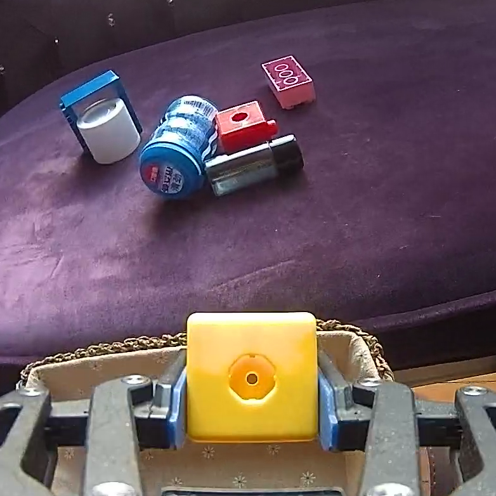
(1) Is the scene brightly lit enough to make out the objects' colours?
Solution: Yes, it is well lit
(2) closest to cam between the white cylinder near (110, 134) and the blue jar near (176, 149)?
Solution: The blue jar
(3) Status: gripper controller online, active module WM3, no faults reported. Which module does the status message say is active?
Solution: WM3
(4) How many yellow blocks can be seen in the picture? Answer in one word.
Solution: One
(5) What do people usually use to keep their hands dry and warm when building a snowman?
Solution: Gloves or mittens
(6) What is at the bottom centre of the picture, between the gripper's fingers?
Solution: A yellow block with a hole
